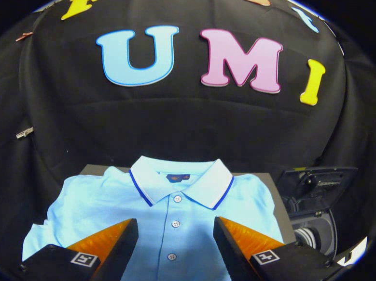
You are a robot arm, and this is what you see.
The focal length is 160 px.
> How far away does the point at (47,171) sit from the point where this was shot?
24.1 inches
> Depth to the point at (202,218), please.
6.5 inches
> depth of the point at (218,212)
6.8 inches
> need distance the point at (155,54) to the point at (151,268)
26.4 inches
